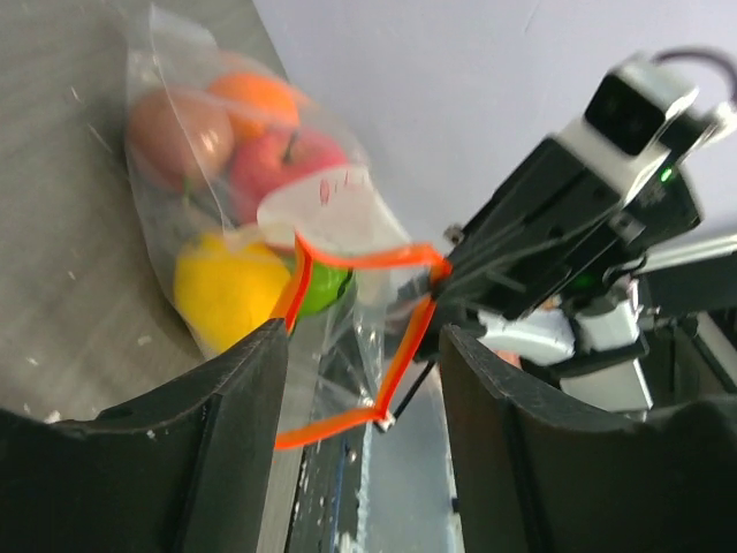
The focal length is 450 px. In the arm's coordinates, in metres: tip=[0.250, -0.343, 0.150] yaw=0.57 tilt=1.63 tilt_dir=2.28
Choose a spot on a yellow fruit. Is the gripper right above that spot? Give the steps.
Yellow fruit: pixel (226, 290)
Going straight down, the gripper lands at: (60, 418)
Gap right in the image ≈ 0.020 m
Gap up in the image ≈ 0.077 m
Image right, in the arm's axes = (cos(yaw), sin(yaw)) = (cos(0.57), sin(0.57)) = (0.842, 0.540)
Image up, in the arm's axes = (-sin(yaw), cos(yaw)) = (-0.540, 0.842)
Move = gap right × image right + gap up × image up = 0.020 × (0.842, 0.540) + 0.077 × (-0.540, 0.842) = (-0.025, 0.076) m
Goal = tip + move = (0.250, -0.343) + (-0.025, 0.076) = (0.225, -0.267) m
Length of the move = √((-0.025)² + 0.076²) = 0.080 m
Lined up (within 0.02 m)? 0.080 ≥ 0.02, so no
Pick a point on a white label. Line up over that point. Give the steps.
White label: pixel (334, 206)
Going straight down, the gripper lands at: (60, 418)
Gap right in the image ≈ -0.003 m
Gap up in the image ≈ 0.079 m
Image right, in the arm's axes = (cos(yaw), sin(yaw)) = (cos(0.57), sin(0.57)) = (0.842, 0.540)
Image up, in the arm's axes = (-sin(yaw), cos(yaw)) = (-0.540, 0.842)
Move = gap right × image right + gap up × image up = -0.003 × (0.842, 0.540) + 0.079 × (-0.540, 0.842) = (-0.045, 0.065) m
Goal = tip + move = (0.250, -0.343) + (-0.045, 0.065) = (0.205, -0.278) m
Length of the move = √((-0.045)² + 0.065²) = 0.079 m
Lined up before the move (within 0.02 m)? 0.079 ≥ 0.02, so no
